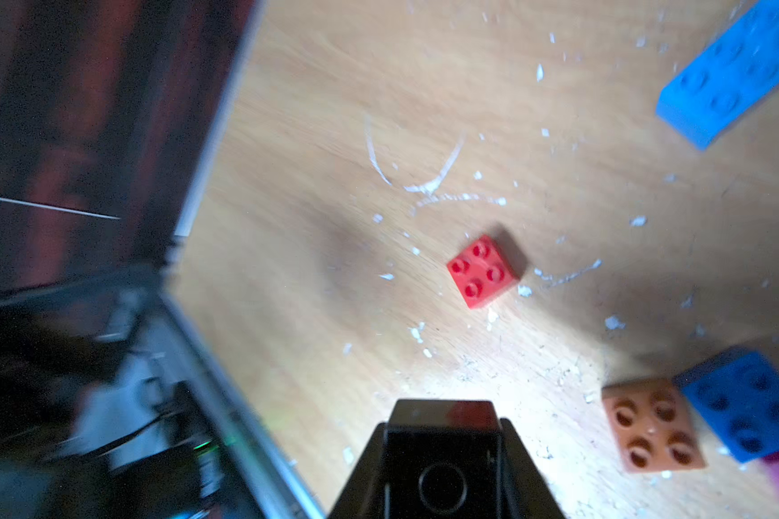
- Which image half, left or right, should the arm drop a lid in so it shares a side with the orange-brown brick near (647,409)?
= right
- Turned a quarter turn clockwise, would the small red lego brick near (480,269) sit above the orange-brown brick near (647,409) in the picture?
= yes
